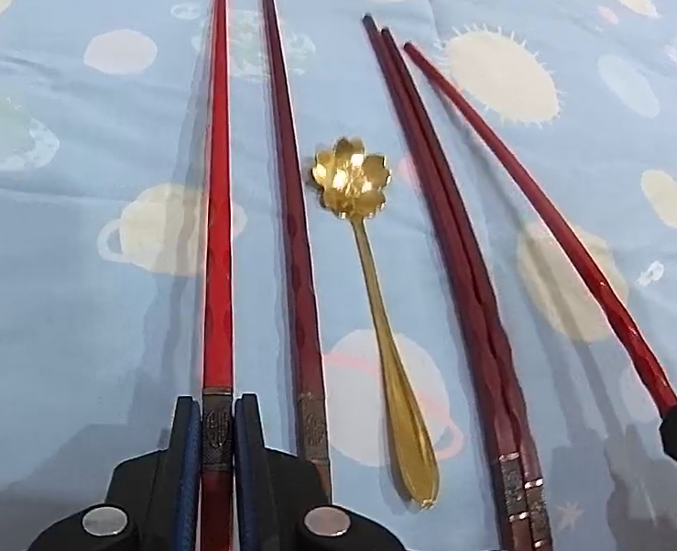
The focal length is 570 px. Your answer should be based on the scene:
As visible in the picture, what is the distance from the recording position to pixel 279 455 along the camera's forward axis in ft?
0.32

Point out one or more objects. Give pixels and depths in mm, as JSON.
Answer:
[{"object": "darker chopstick", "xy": [293, 239], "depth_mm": 175}, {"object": "bright red chopstick", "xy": [218, 239], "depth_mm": 162}]

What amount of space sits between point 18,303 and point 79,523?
9.3 cm

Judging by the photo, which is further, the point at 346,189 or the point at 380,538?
the point at 346,189

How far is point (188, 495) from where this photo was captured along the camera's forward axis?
0.09m

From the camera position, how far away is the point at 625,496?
16.5 centimetres

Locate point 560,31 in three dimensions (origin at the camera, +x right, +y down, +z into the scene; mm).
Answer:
(137, -138, 292)

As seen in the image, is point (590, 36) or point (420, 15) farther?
point (590, 36)

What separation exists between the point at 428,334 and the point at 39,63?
0.17m

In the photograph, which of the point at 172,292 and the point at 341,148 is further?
the point at 341,148

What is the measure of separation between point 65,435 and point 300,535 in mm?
83

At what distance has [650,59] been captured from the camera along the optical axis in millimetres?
318

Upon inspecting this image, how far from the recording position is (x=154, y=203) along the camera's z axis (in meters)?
0.17

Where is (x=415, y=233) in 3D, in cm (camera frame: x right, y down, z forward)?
(2.6, -1.4, 19.1)

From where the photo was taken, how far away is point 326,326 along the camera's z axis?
0.542 feet

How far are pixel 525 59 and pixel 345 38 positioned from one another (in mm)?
99

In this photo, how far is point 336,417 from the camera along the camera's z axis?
6.01 inches

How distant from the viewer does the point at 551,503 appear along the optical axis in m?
0.16
